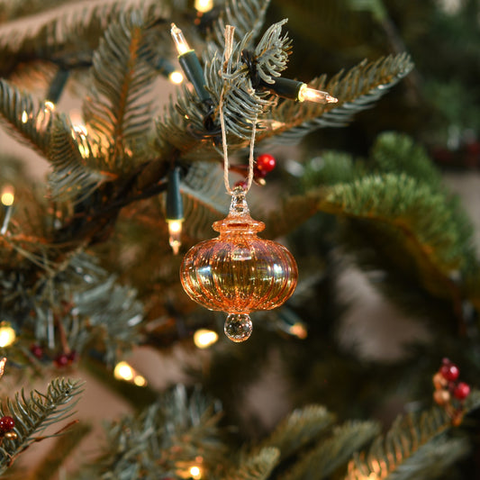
Estimate the distance between the camera and the glass ball at bottom at (238, 327). Measure in centimeters.
39 centimeters

Estimate the distance between the camera and the spot at (430, 311). Measure in centimeters.
67 centimeters

Estimate the distance between the camera and the green foliage at (346, 93). Measure in centimeters.
42 centimeters

Estimate the distance between the camera and the ornament hanging loop at (221, 117). Measure in centimeters.
36 centimeters

Estimate the distance between the camera and the berry cluster at (450, 390). Measure in centimeters.
51 centimeters

